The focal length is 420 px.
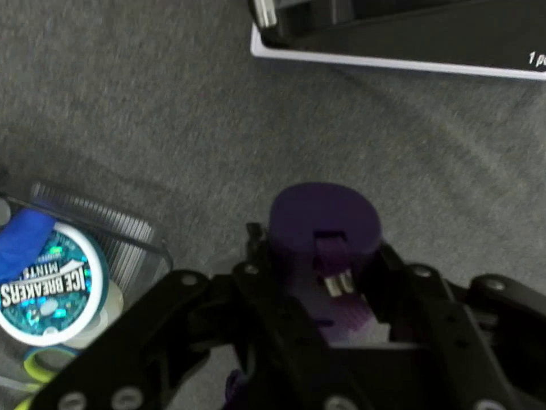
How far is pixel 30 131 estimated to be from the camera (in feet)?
0.847

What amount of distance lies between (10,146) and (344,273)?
23.8 centimetres

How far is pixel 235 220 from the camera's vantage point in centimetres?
30.4

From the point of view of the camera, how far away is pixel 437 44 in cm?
26.2

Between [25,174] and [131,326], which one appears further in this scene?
[25,174]

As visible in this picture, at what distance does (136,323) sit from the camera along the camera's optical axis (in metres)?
0.097

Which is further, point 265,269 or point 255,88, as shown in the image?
point 255,88

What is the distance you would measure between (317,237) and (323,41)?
0.510 feet

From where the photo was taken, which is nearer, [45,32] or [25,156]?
[45,32]

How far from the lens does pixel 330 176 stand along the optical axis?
11.92 inches

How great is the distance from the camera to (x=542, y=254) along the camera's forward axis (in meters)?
0.357

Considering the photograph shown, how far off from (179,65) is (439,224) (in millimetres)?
224

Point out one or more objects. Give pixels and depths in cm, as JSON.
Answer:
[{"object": "yellow-green scissors handle", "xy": [35, 371], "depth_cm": 31.9}]

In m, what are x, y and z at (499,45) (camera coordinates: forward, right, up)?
(0.271, 0.139, 0.098)

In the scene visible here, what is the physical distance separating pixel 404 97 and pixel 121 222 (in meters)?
0.213

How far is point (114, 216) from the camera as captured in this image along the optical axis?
0.946ft

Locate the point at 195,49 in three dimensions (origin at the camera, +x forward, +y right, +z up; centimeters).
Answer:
(25.6, -4.8, 9.6)

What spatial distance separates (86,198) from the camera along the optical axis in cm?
28.1
